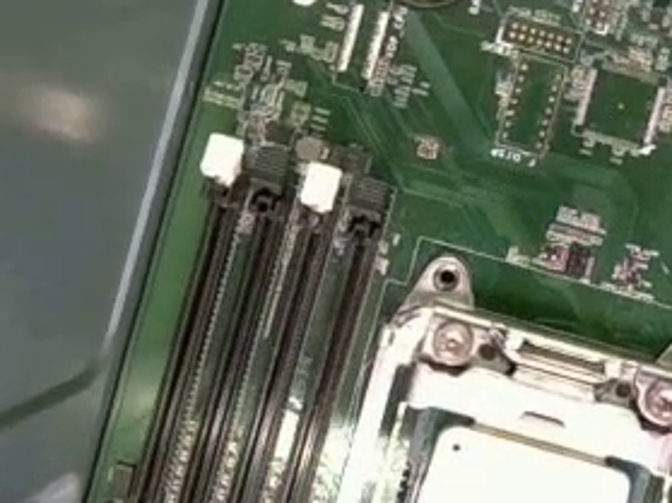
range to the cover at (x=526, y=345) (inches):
7.8
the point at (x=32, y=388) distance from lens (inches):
7.0
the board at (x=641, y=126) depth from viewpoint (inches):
7.7
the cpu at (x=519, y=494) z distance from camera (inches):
7.8
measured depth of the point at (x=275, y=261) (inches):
8.1
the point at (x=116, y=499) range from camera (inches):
8.5
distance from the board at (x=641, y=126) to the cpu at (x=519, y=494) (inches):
3.2
